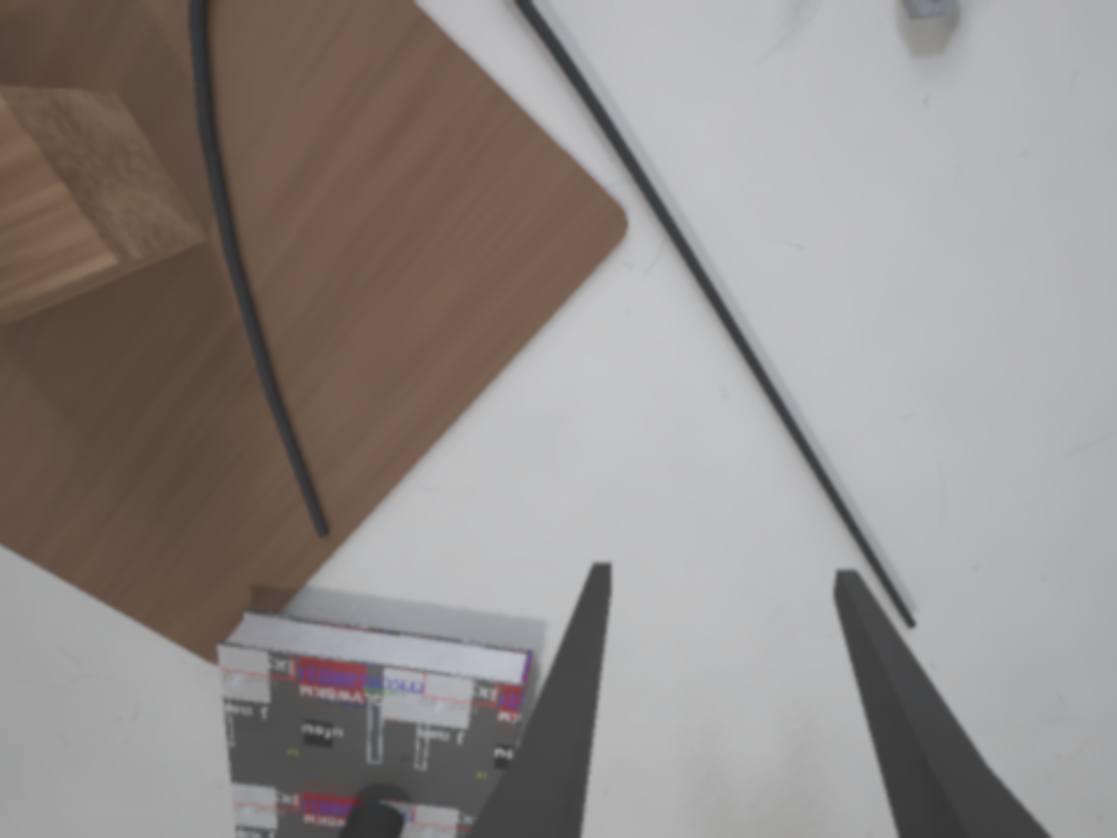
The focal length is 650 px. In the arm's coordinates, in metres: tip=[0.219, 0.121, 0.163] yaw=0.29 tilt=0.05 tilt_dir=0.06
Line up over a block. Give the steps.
Block: at (31, 206)
Where the gripper would land: (685, 354)
Error right in the image ≈ -0.175 m
Error up in the image ≈ 0.054 m
Image right, in the arm's axes = (cos(yaw), sin(yaw)) = (cos(0.29), sin(0.29)) = (0.958, 0.286)
Image up, in the arm's axes = (-sin(yaw), cos(yaw)) = (-0.286, 0.958)
Move = error right × image right + error up × image up = -0.175 × (0.958, 0.286) + 0.054 × (-0.286, 0.958) = (-0.183, 0.002) m
New position = tip + move = (0.219, 0.121) + (-0.183, 0.002) = (0.036, 0.123) m
Length of the move = √((-0.183)² + 0.002²) = 0.183 m
Lined up already (within 0.02 m)? 0.183 ≥ 0.02, so no
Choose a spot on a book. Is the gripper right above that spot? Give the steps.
Book: at (364, 725)
Where the gripper would land: (685, 354)
Error right in the image ≈ -0.134 m
Error up in the image ≈ -0.160 m
Image right, in the arm's axes = (cos(yaw), sin(yaw)) = (cos(0.29), sin(0.29)) = (0.958, 0.286)
Image up, in the arm's axes = (-sin(yaw), cos(yaw)) = (-0.286, 0.958)
Move = error right × image right + error up × image up = -0.134 × (0.958, 0.286) + (-0.160) × (-0.286, 0.958) = (-0.083, -0.192) m
New position = tip + move = (0.219, 0.121) + (-0.083, -0.192) = (0.136, -0.071) m
Length of the move = √((-0.083)² + (-0.192)²) = 0.209 m
Lined up (within 0.02 m)? 0.209 ≥ 0.02, so no
